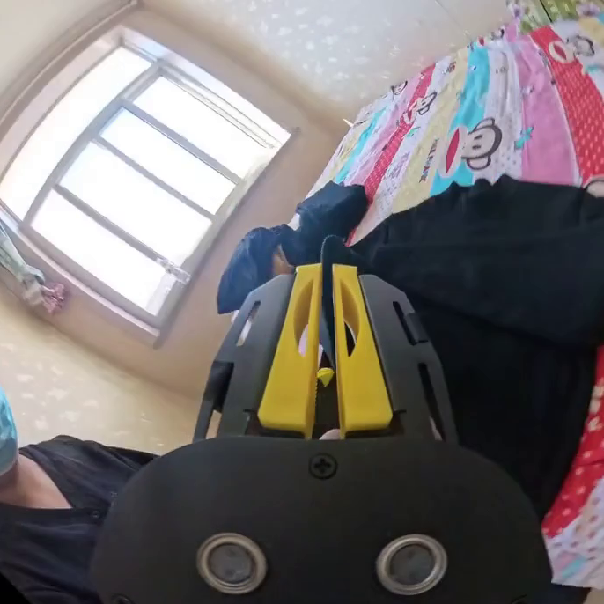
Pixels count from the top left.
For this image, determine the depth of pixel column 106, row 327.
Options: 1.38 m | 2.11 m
1.38 m
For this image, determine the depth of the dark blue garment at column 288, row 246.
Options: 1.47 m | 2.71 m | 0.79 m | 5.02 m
0.79 m
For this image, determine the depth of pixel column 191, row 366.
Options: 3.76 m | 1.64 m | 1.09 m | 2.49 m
1.64 m
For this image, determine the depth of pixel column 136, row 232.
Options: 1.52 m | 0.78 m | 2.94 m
1.52 m
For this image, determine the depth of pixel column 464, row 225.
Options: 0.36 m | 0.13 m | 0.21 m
0.36 m
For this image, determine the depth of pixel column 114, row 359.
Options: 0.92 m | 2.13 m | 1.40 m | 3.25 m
1.40 m
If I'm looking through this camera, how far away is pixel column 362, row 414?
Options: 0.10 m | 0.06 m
0.06 m
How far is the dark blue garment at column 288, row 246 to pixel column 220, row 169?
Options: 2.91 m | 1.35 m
1.35 m
